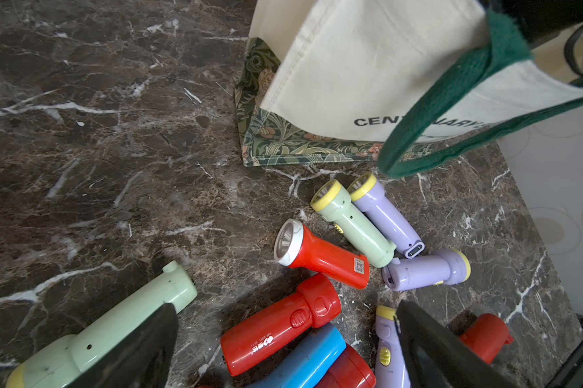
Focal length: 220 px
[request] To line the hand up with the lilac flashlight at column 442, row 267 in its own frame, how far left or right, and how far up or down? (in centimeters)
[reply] 21.2 cm right, 13.6 cm down
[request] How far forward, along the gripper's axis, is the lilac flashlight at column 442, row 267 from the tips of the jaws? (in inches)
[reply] approximately 6.4 in
